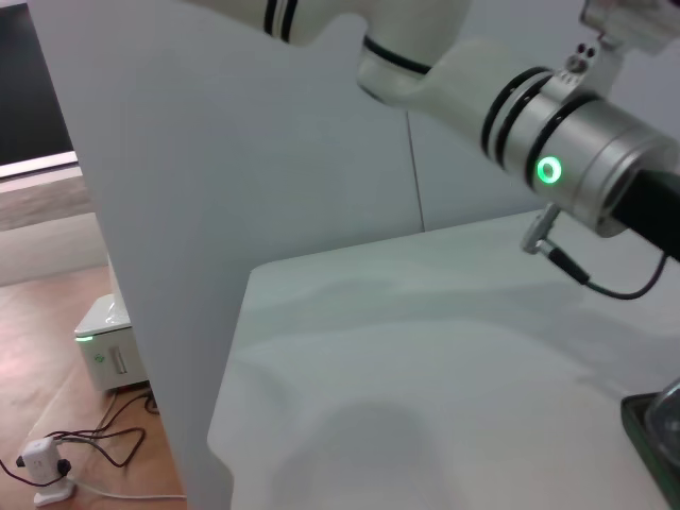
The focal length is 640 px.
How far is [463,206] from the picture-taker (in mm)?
781

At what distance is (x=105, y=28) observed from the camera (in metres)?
0.678

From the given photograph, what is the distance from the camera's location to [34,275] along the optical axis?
11.913 ft

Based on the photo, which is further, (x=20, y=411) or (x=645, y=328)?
(x=20, y=411)

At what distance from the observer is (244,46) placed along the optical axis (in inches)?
27.35

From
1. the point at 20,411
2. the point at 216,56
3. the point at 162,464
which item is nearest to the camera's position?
the point at 216,56

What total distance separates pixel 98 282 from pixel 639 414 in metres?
3.403

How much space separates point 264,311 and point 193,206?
200 mm

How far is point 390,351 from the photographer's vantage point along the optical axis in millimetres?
504

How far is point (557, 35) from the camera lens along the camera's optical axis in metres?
0.720

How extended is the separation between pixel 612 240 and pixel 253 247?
400mm

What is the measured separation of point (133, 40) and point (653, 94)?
1.922 ft

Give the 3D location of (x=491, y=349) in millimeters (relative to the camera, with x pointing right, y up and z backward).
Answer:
(107, -68, -480)

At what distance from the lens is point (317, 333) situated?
0.557 m

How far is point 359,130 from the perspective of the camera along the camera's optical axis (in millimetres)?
737

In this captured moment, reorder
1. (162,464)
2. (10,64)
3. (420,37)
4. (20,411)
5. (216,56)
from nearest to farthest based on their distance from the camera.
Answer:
1. (420,37)
2. (216,56)
3. (162,464)
4. (20,411)
5. (10,64)

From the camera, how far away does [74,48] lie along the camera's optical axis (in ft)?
2.242

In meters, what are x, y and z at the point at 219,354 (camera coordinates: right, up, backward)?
(-0.164, -0.124, -0.825)

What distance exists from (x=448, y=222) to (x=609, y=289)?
0.889 feet

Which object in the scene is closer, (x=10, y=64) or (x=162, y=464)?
(x=162, y=464)

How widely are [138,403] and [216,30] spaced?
169.6 centimetres

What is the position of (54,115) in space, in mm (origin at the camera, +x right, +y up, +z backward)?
(-2213, 1078, -4911)

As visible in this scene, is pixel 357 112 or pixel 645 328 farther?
pixel 357 112
